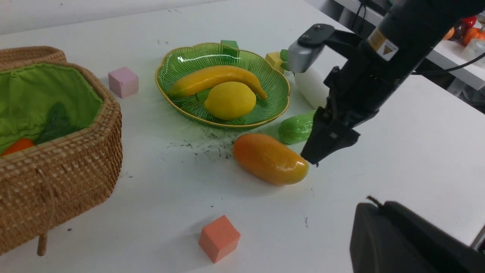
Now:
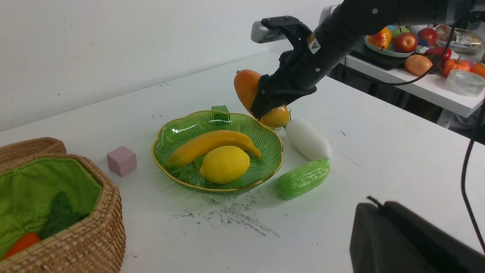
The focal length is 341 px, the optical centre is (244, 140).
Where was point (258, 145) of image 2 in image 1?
[265, 87]
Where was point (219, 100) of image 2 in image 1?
[229, 36]
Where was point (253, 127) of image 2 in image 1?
[262, 68]
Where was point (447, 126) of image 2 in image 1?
[455, 95]
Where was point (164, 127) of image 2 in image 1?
[169, 54]
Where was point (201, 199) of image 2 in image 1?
[200, 131]
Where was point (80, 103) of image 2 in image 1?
[83, 17]
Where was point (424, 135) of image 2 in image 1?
[433, 101]
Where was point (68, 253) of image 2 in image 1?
[64, 161]
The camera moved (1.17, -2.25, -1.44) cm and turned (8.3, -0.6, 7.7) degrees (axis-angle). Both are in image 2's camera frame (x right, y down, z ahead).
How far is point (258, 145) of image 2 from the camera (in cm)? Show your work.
Match in image 1: (265, 87)
Lens distortion: small
Without the rotation = (265, 87) rotated by (-8.3, 0.6, -7.7) degrees = (264, 134)
Parallax in y = 134 - 145 = -11 px
Pixels from centre = 134 - 140 = -6 px
Depth = (focal length × move down - pixels from centre × move ahead) / parallax = (341 × (-2.25) - (-6) × (-1.44)) / (-11) = (-767.25 - 8.64) / (-11) = -775.89 / (-11) = 70.5 cm
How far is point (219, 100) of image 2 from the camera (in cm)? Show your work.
Match in image 1: (229, 36)
Lens distortion: small
Without the rotation = (229, 36) rotated by (-8.3, 0.6, -7.7) degrees = (223, 91)
Parallax in y = 91 - 100 = -9 px, too small to triangulate
Depth ≈ 89.0 cm
